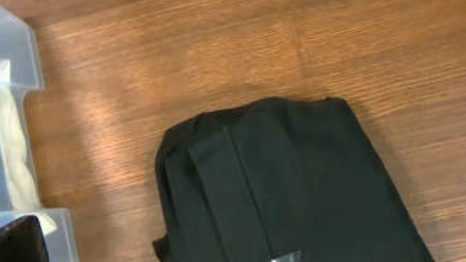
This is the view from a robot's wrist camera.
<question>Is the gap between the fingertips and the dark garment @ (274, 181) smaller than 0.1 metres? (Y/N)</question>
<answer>N.</answer>
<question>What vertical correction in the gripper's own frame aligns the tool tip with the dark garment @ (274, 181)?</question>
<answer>Down by 0.128 metres.</answer>
